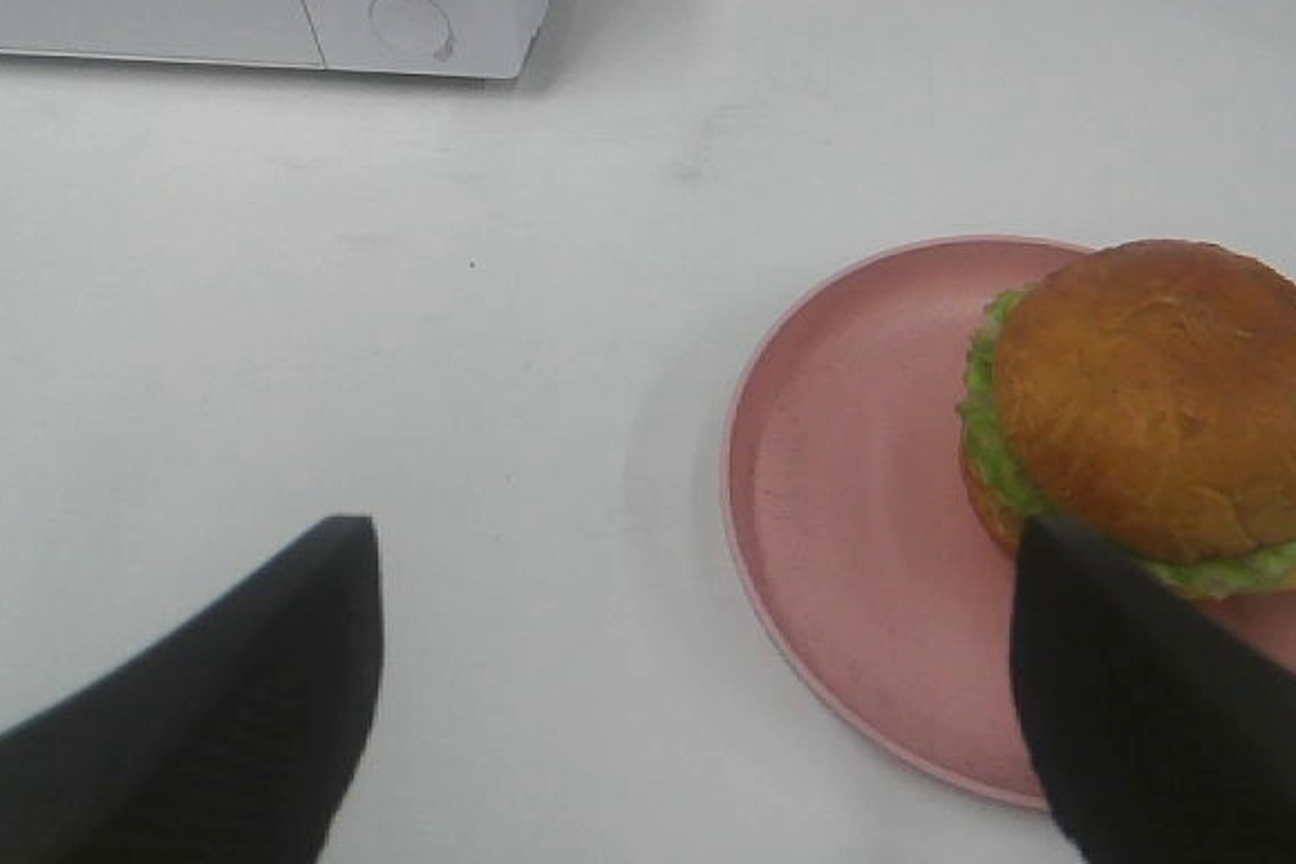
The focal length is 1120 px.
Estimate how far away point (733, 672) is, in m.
0.356
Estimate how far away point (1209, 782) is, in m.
0.083
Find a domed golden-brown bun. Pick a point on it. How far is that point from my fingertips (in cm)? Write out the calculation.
Where the fingertips would meet: at (703, 592), depth ≈ 12.0 cm
Domed golden-brown bun: at (1171, 395), depth ≈ 30.2 cm
Forward = object depth − fingertip depth = 30.2 − 12.0 = 18.2 cm
Right of the fingertips ≈ 12.6 cm
Down from the fingertips ≈ -0.6 cm
Distance = √(forward² + right² + down²) = √(18.2² + 12.6² + (-0.6)²) = 22.1 cm
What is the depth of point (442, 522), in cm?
39.2
